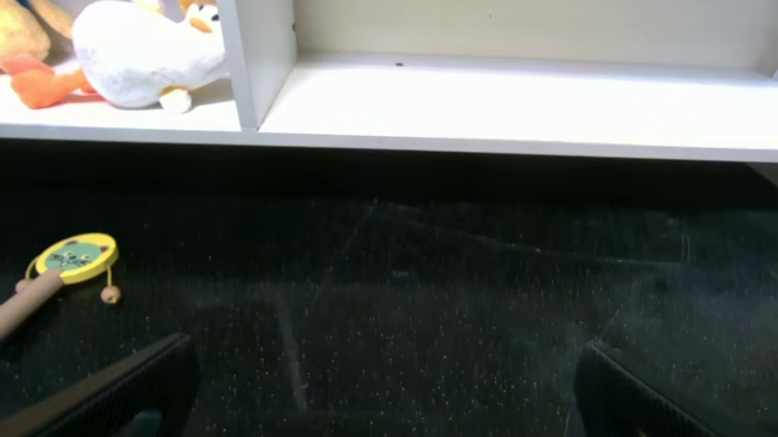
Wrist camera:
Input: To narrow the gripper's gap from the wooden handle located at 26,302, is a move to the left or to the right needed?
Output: left
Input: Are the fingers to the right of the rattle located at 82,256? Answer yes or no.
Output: yes
